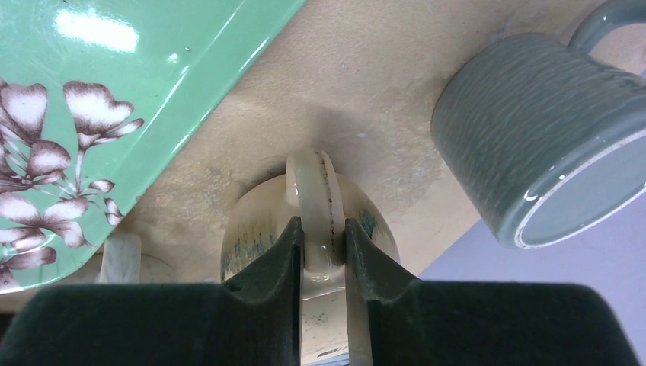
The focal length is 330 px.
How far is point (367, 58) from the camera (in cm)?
16.5
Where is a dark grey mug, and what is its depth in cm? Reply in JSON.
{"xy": [539, 122], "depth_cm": 14.6}
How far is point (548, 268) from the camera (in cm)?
33.0
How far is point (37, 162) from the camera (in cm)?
14.4
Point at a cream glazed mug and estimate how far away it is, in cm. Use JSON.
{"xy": [310, 194], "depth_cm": 13.4}
